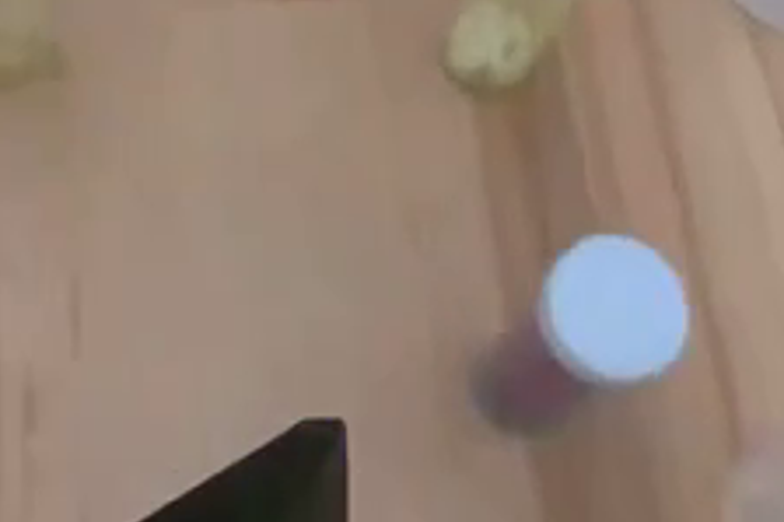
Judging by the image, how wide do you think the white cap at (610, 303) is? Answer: around 0.03m
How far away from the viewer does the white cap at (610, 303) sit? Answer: around 0.20m
